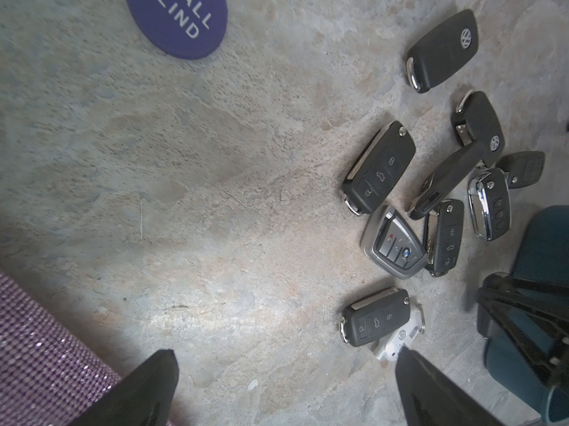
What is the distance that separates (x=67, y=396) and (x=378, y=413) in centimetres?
26.0

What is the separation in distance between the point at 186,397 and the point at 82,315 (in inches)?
3.21

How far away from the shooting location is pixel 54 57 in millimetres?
109

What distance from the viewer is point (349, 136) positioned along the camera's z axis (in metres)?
0.172

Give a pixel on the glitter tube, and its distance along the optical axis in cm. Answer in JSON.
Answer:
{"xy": [10, 332], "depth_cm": 9.3}

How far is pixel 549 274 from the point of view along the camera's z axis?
25.4cm

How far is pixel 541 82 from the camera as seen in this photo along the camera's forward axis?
24.9cm

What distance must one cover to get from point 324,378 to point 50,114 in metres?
0.240

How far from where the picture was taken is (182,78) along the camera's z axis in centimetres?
12.9

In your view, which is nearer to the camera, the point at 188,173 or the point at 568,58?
the point at 188,173

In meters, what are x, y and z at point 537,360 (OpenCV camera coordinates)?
(0.217, 0.119, 0.196)

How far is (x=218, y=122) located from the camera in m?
0.138

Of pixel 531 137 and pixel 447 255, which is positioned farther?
pixel 531 137

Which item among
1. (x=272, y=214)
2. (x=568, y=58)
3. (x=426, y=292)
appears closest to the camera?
(x=272, y=214)

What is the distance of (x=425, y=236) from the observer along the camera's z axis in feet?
0.713

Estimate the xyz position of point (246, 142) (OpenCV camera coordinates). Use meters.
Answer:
(-0.023, -0.039, 0.146)

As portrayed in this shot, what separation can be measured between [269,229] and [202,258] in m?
0.045

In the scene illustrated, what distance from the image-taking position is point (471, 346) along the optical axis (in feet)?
0.929
